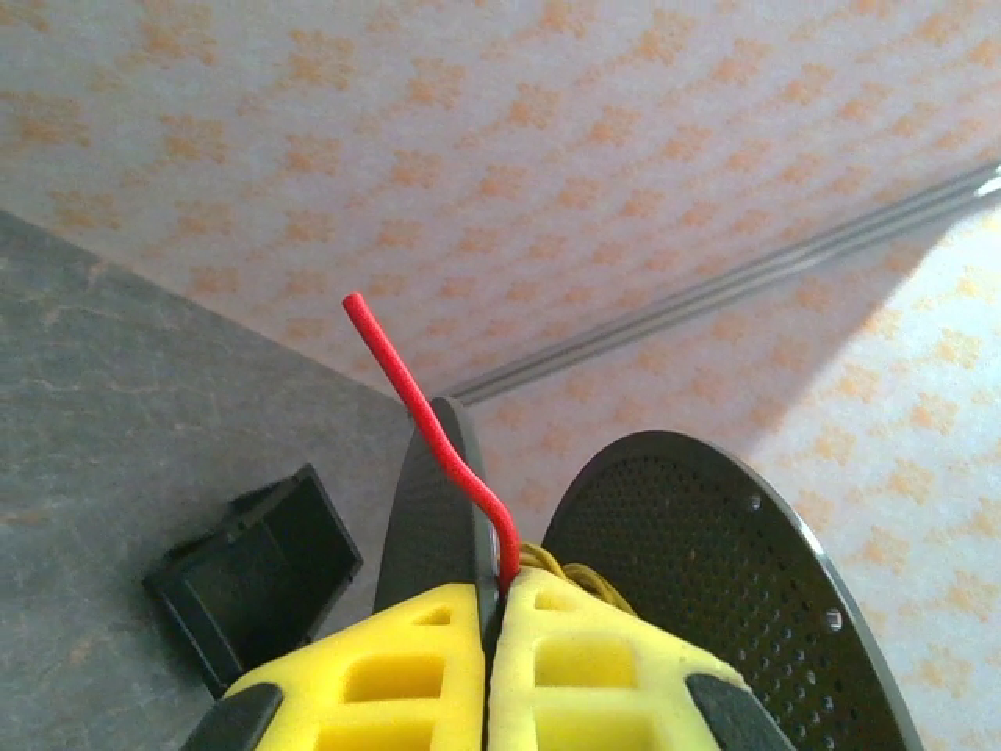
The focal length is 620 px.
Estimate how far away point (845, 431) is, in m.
0.832
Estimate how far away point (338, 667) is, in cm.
6.6
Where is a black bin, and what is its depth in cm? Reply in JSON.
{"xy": [247, 590], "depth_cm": 57.5}
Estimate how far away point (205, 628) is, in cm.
47.4
